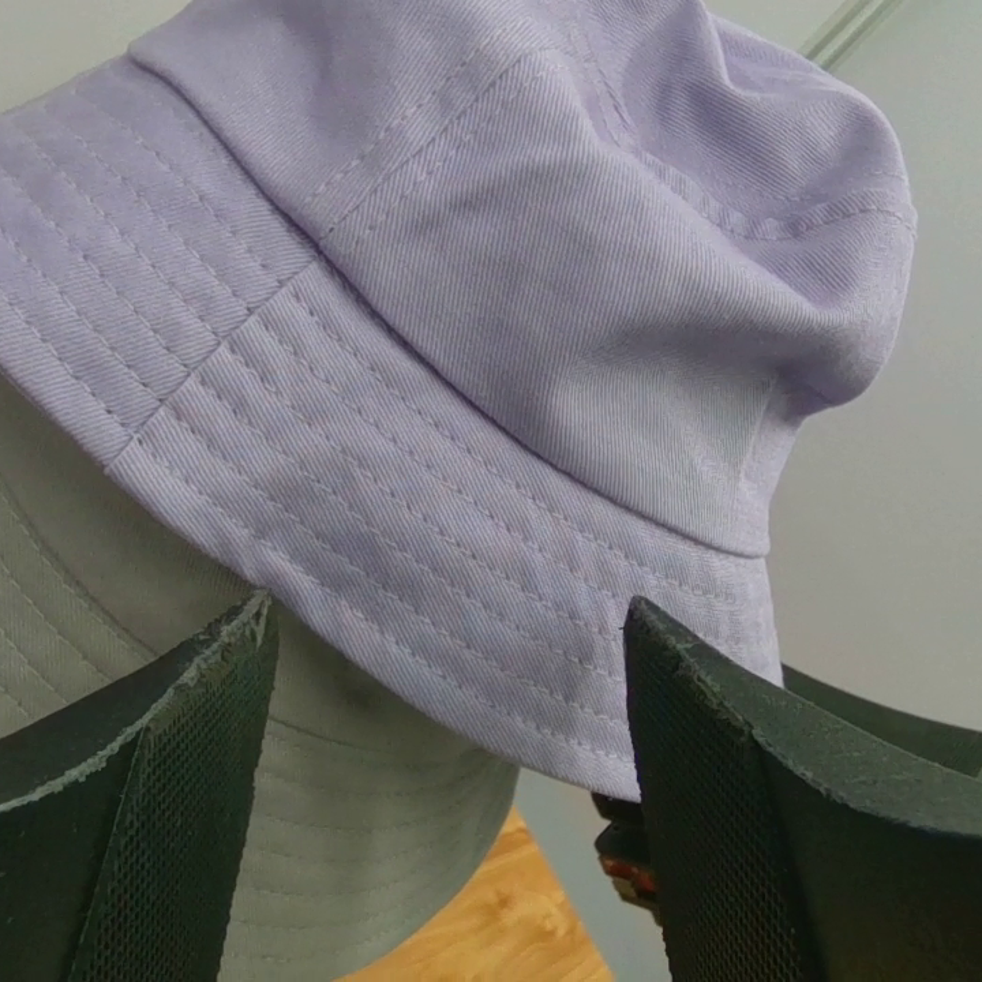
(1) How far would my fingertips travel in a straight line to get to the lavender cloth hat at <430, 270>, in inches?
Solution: About 2.4 inches.
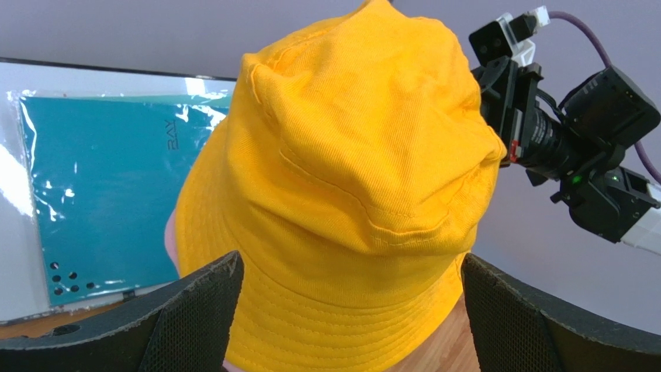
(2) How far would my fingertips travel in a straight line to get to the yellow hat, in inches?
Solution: About 1.5 inches.
